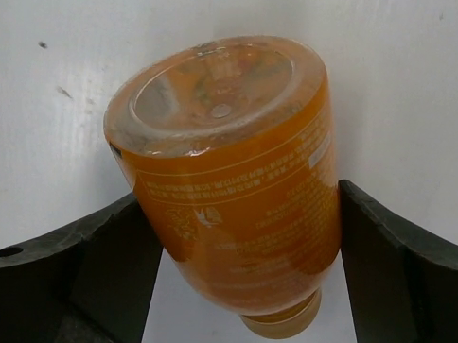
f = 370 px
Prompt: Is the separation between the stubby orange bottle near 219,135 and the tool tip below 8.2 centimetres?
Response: Yes

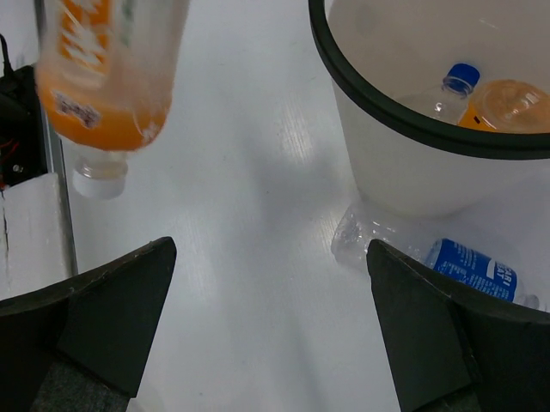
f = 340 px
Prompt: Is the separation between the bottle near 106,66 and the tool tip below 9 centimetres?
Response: No

